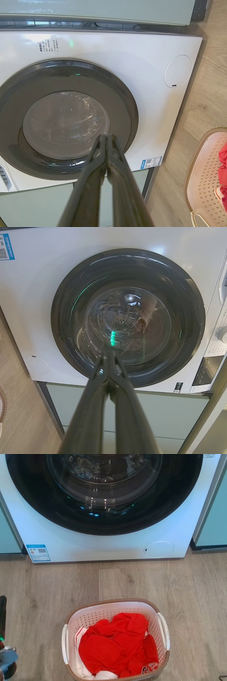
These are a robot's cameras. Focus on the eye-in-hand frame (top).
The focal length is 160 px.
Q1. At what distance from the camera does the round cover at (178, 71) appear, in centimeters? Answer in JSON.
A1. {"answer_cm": 56.7}

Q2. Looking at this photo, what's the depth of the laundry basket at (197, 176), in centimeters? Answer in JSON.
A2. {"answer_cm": 48.0}

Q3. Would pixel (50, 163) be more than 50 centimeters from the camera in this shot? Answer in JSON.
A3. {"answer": true}

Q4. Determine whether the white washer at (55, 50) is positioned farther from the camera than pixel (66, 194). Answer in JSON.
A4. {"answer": false}

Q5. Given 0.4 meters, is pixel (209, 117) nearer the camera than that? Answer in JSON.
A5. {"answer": false}

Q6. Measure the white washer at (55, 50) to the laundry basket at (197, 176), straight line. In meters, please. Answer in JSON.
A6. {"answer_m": 0.554}

